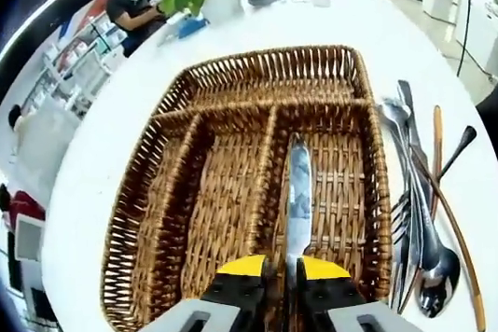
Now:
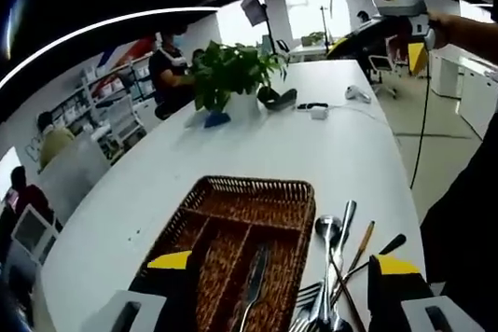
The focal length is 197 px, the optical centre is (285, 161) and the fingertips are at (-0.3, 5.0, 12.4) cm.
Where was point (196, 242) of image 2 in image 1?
[181, 159]
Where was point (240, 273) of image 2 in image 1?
[270, 199]
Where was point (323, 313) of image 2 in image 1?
[426, 246]
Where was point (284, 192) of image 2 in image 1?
[312, 64]
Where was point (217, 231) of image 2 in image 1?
[214, 138]
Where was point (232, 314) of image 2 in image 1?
[270, 281]
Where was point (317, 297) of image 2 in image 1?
[411, 218]
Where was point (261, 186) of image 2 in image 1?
[273, 59]
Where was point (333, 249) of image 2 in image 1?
[406, 135]
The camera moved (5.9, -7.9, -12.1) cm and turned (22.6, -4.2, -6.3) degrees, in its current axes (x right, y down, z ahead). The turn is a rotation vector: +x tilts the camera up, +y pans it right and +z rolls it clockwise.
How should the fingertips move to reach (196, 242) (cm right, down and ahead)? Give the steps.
Match in image 1: (181, 159)
Lens distortion: too large to triangulate
Depth by eye ~ 28.1 cm
Right of the camera ~ -14.7 cm
Down from the camera ~ 13.3 cm
From the fingertips = (right, down, depth) - fingertips = (-14.7, 13.3, 28.1) - (-0.3, 5.0, 12.4) = (-14.4, 8.3, 15.7) cm
If I closed now, would that point be between the fingertips? no
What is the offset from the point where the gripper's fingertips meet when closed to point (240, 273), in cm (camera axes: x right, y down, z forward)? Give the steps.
Match in image 1: (270, 199)
Lens distortion: too large to triangulate
Depth by eye ~ 25.0 cm
Right of the camera ~ -6.7 cm
Down from the camera ~ 16.4 cm
From the fingertips = (right, down, depth) - fingertips = (-6.7, 16.4, 25.0) - (-0.3, 5.0, 12.4) = (-6.4, 11.4, 12.6) cm
If I closed now, would that point be between the fingertips? no
